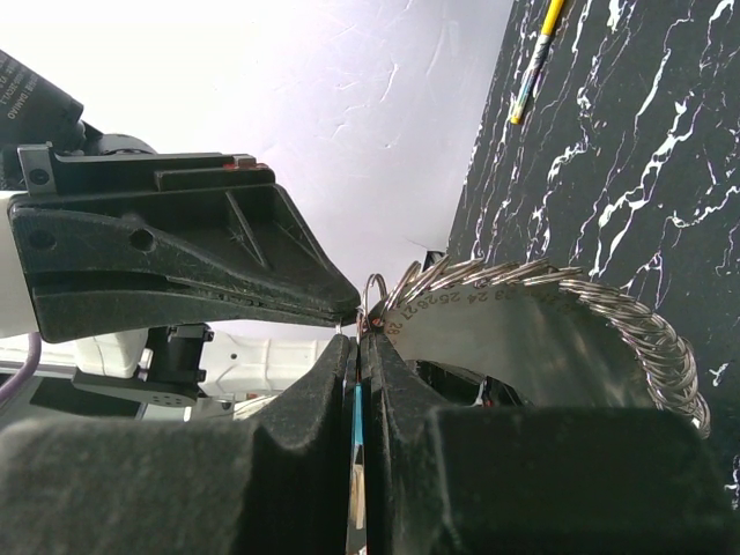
**I want the one farther from the camera, pixel (296, 111) or pixel (15, 176).**
pixel (296, 111)

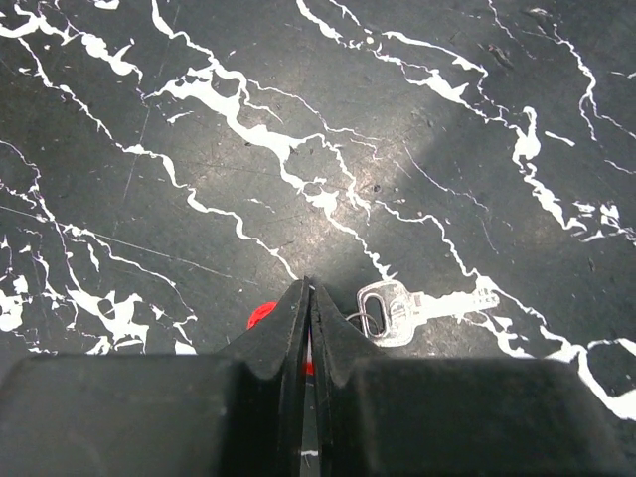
**I want the one farther from the camera, pixel (391, 452) or pixel (545, 55).**
pixel (545, 55)

